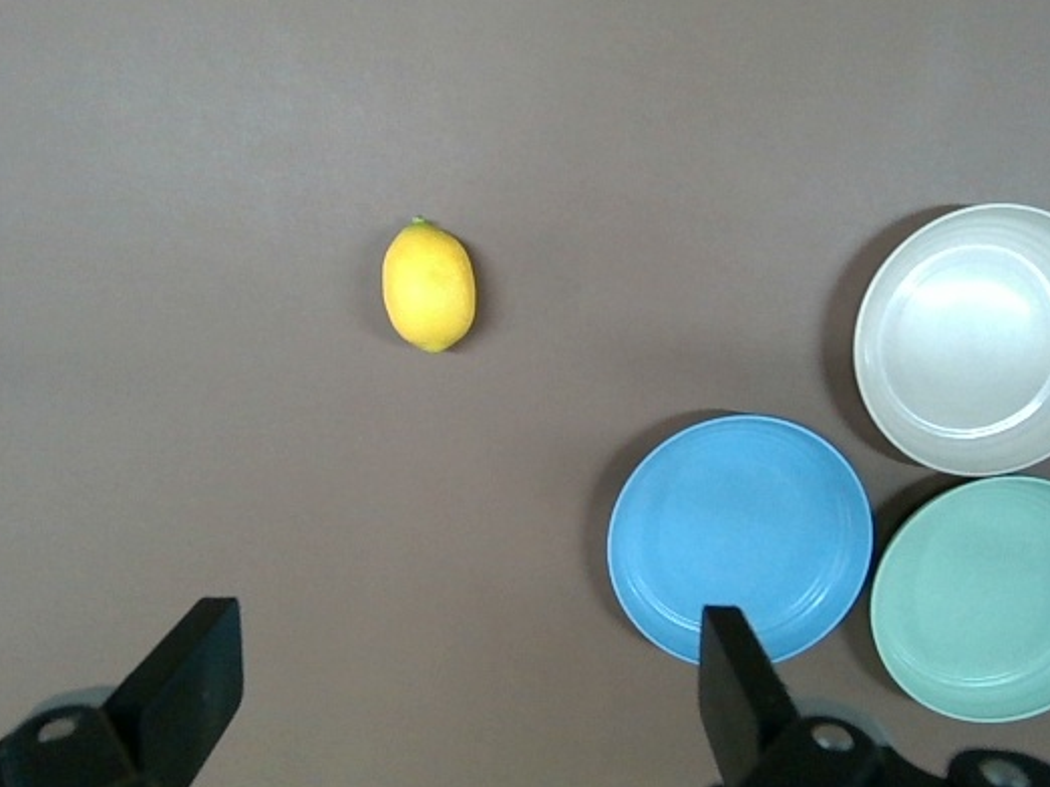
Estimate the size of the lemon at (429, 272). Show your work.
True size ≈ 8.8 cm
Edge pixels: (429, 222), (429, 351)
Apparent size = 351 − 222 = 129 px
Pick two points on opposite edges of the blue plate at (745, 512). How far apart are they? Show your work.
True size ≈ 19.6 cm
Edge pixels: (608, 538), (871, 538)
Apparent size = 871 − 608 = 263 px
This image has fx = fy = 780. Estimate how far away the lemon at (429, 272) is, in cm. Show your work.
Depth = focal length × true size ÷ apparent size = 780 × 8.8 ÷ 129 = 53.2 cm
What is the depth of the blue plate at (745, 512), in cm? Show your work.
Depth = focal length × true size ÷ apparent size = 780 × 19.6 ÷ 263 = 58.1 cm
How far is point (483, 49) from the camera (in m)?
0.553
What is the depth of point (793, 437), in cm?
57.1
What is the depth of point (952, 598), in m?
0.598
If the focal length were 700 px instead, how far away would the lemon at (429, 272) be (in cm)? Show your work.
Depth = focal length × true size ÷ apparent size = 700 × 8.8 ÷ 129 = 47.8 cm
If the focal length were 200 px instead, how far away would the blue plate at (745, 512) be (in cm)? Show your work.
Depth = focal length × true size ÷ apparent size = 200 × 19.6 ÷ 263 = 14.9 cm
